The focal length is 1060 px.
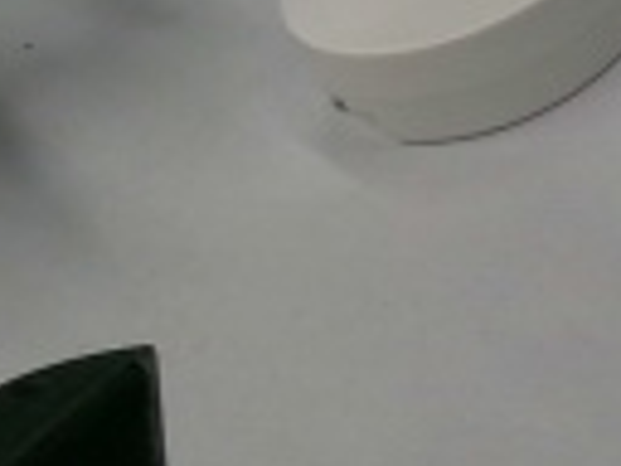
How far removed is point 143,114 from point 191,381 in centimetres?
12.4

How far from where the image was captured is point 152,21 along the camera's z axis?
400 millimetres

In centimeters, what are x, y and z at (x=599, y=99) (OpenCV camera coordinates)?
(7.3, -3.4, 26.2)

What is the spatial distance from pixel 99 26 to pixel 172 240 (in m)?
0.142

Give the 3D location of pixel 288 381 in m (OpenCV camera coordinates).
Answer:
(-0.004, 0.034, 0.245)

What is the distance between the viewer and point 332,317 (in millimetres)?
252

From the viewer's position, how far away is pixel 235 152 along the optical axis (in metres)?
0.319

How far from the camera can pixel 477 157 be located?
268 mm

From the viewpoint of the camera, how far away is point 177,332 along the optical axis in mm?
275

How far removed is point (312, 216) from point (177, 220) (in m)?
0.045

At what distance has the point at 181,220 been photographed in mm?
307

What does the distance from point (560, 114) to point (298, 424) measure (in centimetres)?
10.2

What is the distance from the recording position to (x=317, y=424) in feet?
0.759

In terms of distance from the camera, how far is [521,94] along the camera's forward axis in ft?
0.858

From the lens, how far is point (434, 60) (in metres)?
0.256

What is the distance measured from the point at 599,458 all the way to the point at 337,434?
0.195ft

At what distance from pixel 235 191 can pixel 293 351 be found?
7.0cm

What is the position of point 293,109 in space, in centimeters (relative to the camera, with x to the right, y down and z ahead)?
(-0.3, -3.6, 32.1)
